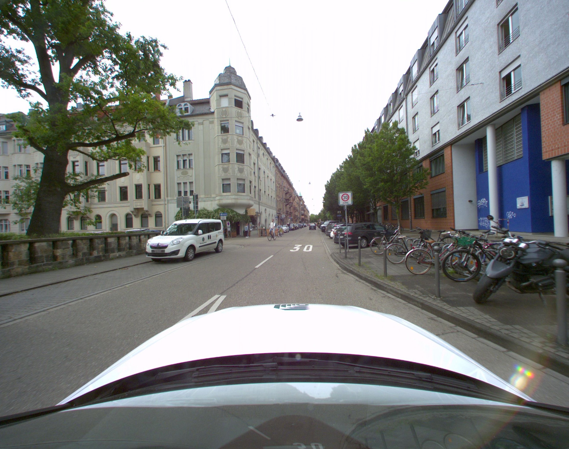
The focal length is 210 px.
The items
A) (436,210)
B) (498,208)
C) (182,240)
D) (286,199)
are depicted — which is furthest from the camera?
(286,199)

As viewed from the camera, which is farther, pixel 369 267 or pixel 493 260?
pixel 369 267

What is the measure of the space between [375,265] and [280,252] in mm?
5927

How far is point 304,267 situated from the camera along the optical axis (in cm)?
746

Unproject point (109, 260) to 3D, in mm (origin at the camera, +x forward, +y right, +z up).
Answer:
(9437, -7933, -1639)

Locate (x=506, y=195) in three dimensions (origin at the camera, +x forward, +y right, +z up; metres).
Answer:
(13.06, 13.35, 1.69)

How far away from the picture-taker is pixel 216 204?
2673 centimetres

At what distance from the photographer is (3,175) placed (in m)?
30.8

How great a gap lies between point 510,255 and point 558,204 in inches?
443

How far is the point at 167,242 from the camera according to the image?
8.52 meters

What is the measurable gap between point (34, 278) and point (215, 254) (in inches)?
240

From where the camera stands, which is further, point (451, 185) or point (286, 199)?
point (286, 199)

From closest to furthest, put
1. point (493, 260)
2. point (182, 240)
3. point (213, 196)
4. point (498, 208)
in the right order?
1. point (493, 260)
2. point (182, 240)
3. point (498, 208)
4. point (213, 196)

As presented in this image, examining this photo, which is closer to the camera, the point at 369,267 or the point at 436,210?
the point at 369,267

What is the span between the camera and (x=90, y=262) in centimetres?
863

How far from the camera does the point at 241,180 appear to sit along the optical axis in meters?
26.8

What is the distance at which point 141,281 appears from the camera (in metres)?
5.99

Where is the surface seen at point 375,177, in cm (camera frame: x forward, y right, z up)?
(1892, 770, 404)

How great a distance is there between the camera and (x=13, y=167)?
30791 mm

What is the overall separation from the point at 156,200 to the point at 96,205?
9038mm

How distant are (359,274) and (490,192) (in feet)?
44.5

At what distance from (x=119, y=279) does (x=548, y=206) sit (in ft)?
62.9

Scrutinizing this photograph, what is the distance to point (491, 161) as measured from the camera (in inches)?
530
